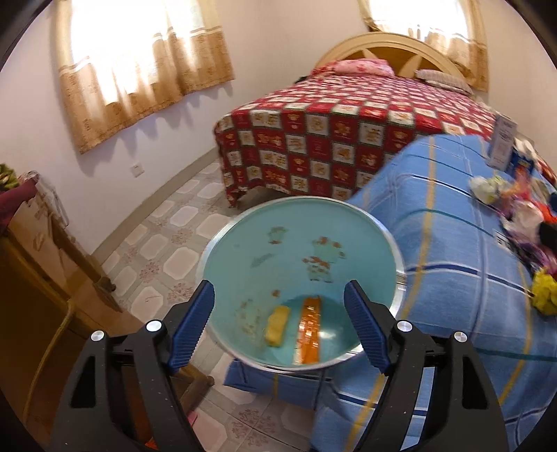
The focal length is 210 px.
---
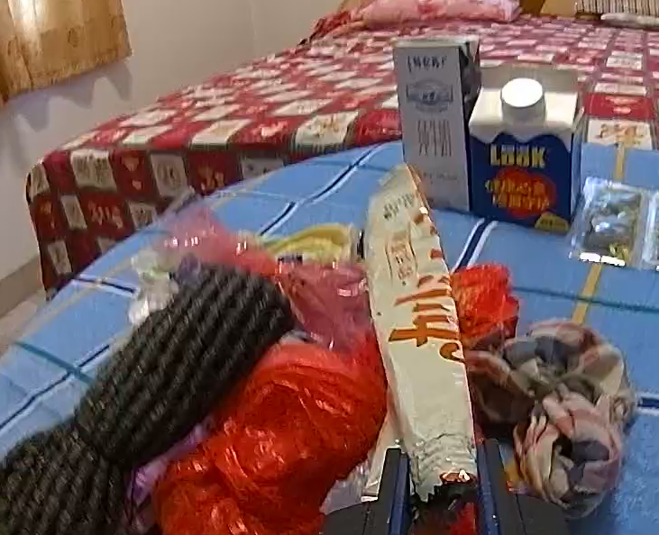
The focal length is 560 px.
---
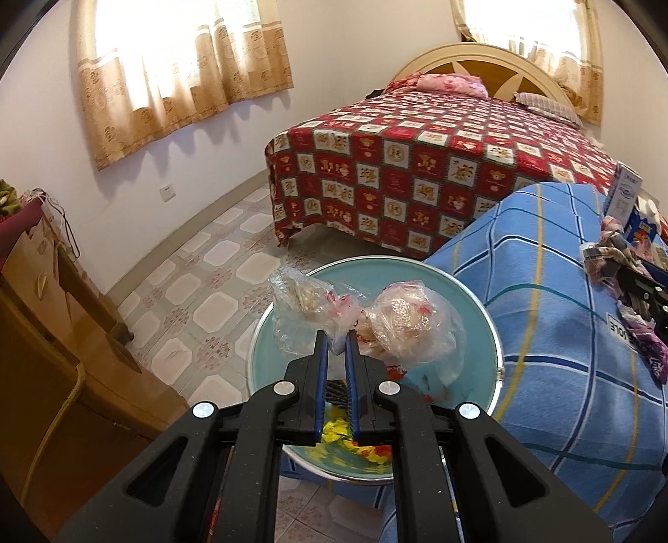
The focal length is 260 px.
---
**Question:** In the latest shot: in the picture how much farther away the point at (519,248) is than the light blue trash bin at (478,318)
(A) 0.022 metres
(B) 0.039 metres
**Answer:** B

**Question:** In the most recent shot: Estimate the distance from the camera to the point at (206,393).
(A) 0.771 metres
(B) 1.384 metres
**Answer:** A

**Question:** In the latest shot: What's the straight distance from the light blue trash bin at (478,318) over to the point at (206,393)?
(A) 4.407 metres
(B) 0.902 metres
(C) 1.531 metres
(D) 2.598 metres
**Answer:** B

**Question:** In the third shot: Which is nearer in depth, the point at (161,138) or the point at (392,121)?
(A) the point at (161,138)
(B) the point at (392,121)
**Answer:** B

